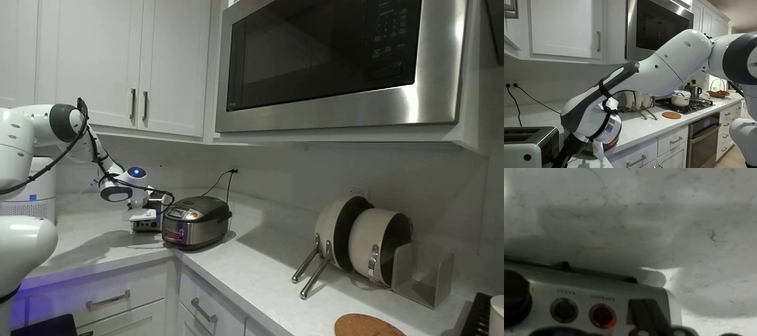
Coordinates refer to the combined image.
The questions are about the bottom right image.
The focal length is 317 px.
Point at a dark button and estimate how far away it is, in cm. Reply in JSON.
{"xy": [563, 309], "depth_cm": 18.4}
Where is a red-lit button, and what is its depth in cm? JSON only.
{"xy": [603, 316], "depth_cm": 18.9}
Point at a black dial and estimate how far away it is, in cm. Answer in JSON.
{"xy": [504, 297], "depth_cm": 15.9}
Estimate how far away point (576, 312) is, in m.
0.18
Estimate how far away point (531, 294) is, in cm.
18.2
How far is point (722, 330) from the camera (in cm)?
30.1
